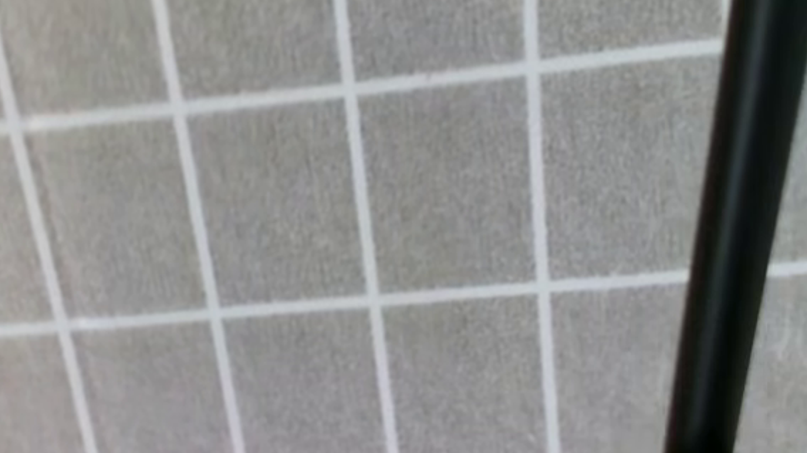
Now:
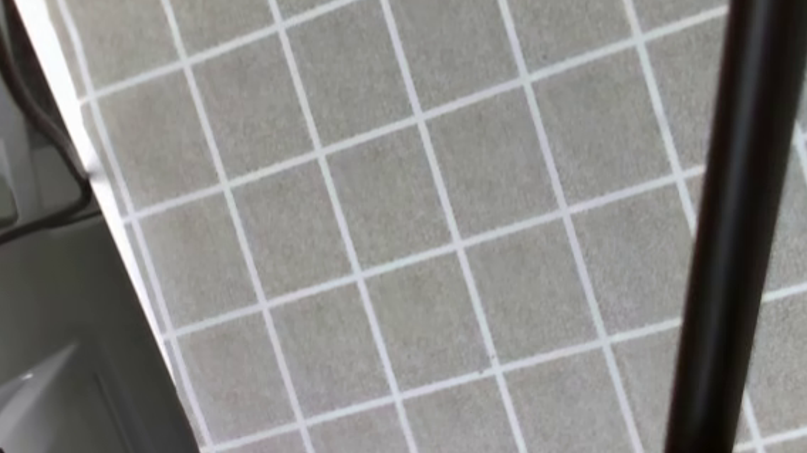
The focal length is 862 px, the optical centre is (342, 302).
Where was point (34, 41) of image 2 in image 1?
out of view
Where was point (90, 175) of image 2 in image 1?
out of view
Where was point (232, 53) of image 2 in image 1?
out of view
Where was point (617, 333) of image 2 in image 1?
[34, 117]
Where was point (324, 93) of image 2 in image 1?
out of view
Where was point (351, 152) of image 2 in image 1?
out of view
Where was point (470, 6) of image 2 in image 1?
out of view
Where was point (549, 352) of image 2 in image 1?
out of view
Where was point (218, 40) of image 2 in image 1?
out of view
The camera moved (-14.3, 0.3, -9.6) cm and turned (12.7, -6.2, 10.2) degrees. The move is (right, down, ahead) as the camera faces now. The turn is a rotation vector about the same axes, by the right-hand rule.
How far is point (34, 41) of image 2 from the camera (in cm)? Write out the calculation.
Same point in image 1: out of view, so can't triangulate
Depth by eye ≈ 31.8 cm
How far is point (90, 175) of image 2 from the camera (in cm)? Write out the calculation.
Same point in image 1: out of view, so can't triangulate
Depth by eye ≈ 32.2 cm
